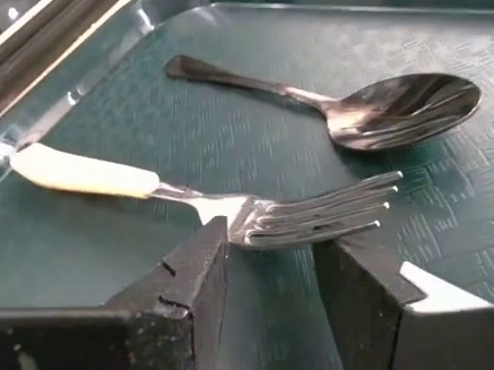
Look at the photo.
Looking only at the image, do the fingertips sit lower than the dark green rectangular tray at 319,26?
Yes.
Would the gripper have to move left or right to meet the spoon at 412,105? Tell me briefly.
The answer is right.
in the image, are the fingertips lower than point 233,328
No.
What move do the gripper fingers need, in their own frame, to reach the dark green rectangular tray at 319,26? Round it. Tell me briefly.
Looks like 1 inch to the right, 2 inches up and 4 inches forward.
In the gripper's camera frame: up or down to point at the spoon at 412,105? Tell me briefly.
Move up in the image.
